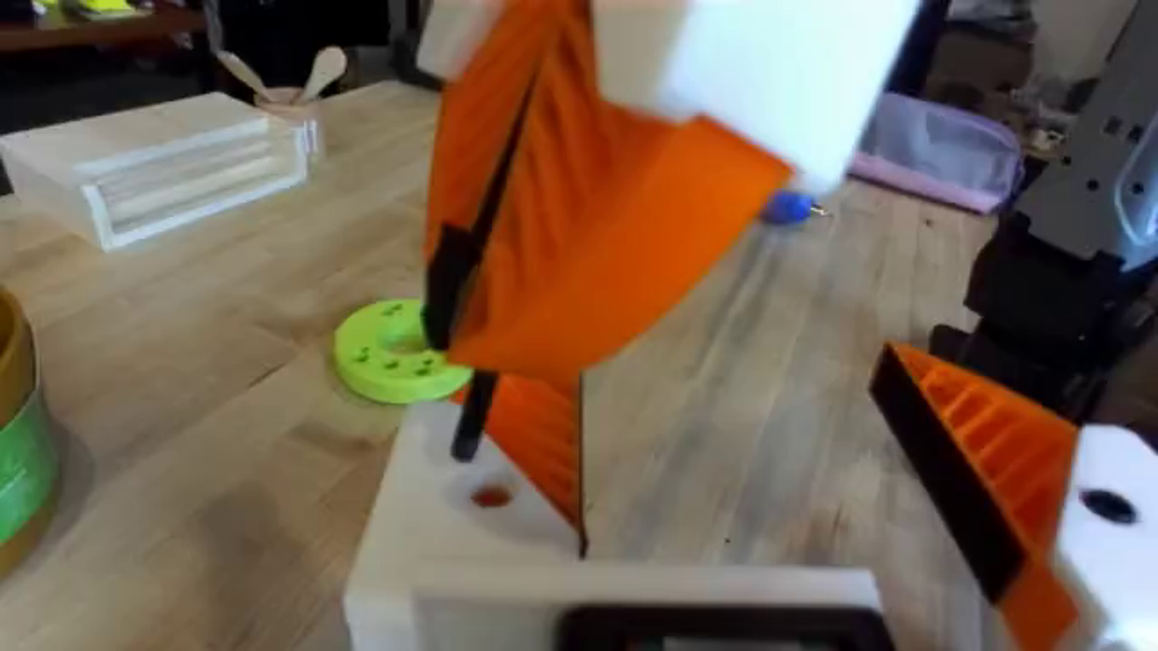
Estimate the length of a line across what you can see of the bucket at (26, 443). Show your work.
Physical size ≈ 10.6 cm
Edge pixels: (28, 324), (28, 554)
Size in pixels = 554 - 324 = 230 px
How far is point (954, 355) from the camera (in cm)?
50.3
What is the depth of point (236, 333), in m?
0.44
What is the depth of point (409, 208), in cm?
61.5
